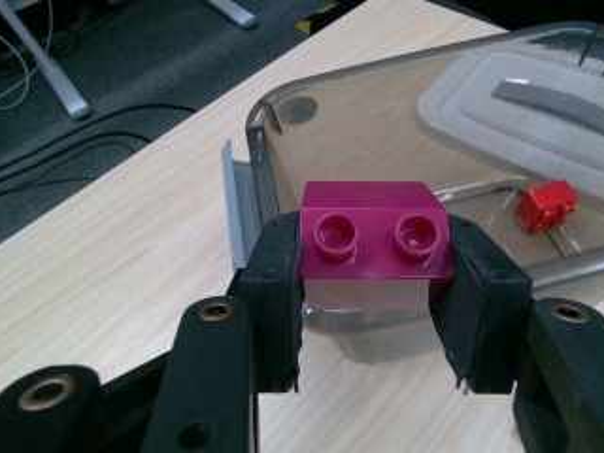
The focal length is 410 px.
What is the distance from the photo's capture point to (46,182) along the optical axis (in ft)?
4.451

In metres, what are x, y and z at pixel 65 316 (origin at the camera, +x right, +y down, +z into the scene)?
(-0.188, 0.072, 0.340)

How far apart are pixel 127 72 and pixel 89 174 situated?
52.4 centimetres

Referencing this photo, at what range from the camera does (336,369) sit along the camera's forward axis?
0.280 meters

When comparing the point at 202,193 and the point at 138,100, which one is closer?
the point at 202,193

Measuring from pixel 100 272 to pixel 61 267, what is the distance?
0.131 feet

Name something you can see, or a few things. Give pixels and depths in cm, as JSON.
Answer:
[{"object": "red brick", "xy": [544, 206], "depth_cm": 28.2}, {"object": "magenta two-stud brick", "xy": [376, 244], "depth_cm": 8.6}]

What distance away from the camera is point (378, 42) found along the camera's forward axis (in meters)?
0.478

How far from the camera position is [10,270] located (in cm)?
37.6

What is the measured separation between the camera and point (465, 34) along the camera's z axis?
463 mm

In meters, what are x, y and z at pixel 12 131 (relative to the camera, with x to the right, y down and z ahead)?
(-1.030, -0.340, 1.532)

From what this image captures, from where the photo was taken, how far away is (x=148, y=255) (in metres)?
0.360

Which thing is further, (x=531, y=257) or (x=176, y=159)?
(x=176, y=159)

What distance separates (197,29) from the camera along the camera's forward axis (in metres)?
1.745

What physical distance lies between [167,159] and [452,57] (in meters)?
0.291

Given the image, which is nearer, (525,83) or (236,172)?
(236,172)

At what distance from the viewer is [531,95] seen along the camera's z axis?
0.968 feet

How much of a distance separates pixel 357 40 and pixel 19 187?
130.0 centimetres
